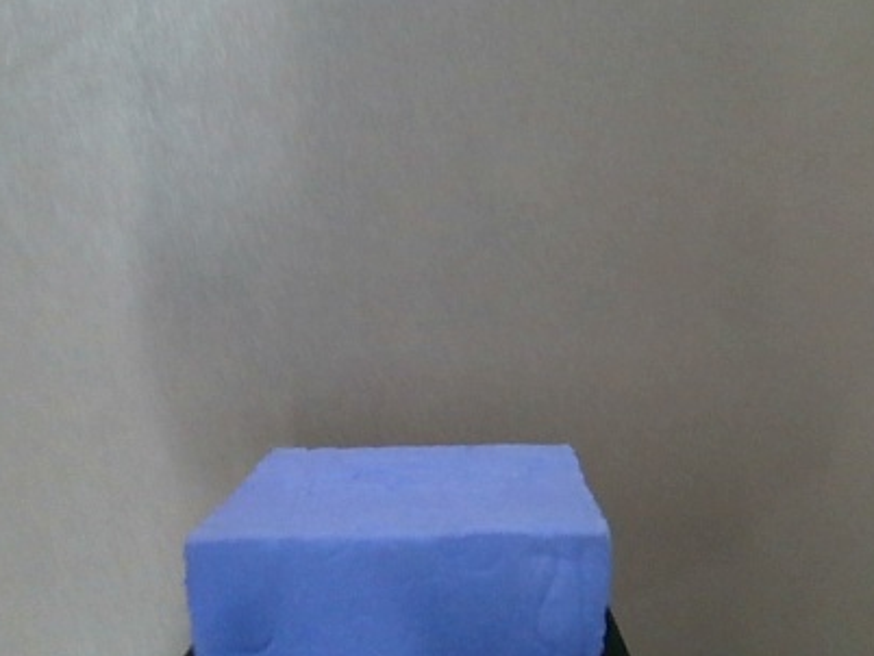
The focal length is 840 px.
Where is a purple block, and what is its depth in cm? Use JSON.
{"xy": [396, 602], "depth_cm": 12.2}
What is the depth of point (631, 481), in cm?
20.7
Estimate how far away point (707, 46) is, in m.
0.208
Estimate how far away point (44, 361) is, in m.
0.185
